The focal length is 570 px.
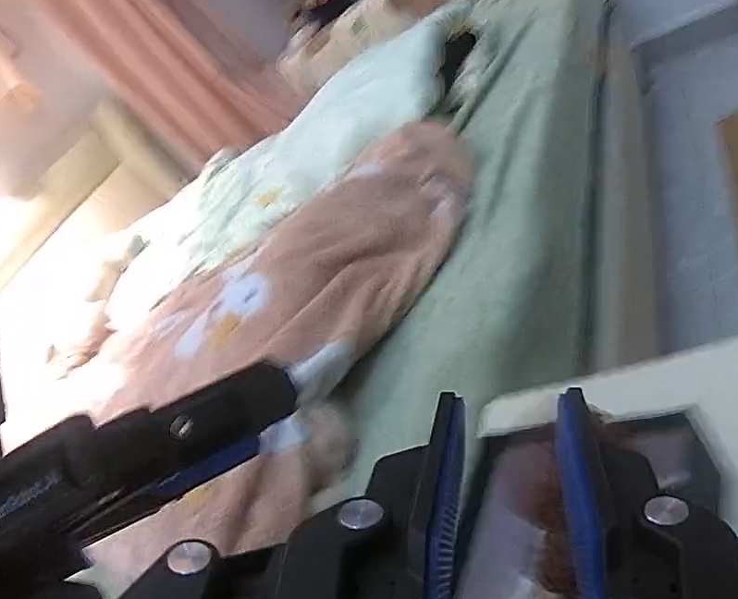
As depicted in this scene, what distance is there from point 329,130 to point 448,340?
1.840 ft

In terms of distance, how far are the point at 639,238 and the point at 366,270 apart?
45.4 centimetres

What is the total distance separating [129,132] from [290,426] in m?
2.378

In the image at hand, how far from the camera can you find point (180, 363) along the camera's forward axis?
0.646 m

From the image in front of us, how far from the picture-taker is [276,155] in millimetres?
1096

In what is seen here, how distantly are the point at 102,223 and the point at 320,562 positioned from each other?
2.531 meters

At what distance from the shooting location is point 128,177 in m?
2.413

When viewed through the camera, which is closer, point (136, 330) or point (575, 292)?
point (575, 292)

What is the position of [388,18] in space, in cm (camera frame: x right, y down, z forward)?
(3.0, -91.1, 170.4)

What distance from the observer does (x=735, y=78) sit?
1.146 metres

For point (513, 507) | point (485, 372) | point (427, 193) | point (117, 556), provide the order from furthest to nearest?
point (427, 193), point (117, 556), point (485, 372), point (513, 507)

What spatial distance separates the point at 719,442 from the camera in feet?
0.756

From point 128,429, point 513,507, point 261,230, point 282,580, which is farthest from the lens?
point 261,230

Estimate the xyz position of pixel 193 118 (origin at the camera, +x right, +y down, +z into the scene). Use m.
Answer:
(-0.753, -0.716, 2.200)

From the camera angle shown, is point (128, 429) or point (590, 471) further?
point (128, 429)

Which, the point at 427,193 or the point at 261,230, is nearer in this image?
the point at 427,193

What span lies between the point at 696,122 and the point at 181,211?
1370mm

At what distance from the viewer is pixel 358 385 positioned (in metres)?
0.507

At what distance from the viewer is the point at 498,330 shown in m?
0.442

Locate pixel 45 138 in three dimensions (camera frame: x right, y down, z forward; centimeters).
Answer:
(-146.4, -64.8, 214.2)

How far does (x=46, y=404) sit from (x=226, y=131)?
1271 mm

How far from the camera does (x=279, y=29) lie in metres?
2.181

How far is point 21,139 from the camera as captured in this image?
2046mm
